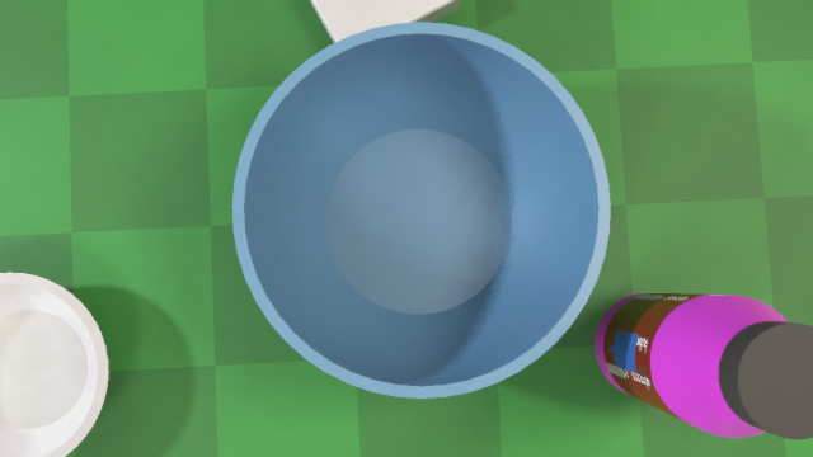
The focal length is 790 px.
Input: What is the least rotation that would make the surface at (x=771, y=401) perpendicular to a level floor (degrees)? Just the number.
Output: 90
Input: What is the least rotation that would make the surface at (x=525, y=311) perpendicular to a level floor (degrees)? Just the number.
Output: 24
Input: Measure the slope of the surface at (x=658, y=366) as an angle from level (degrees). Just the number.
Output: 89
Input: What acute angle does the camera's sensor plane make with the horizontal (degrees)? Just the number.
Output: 4
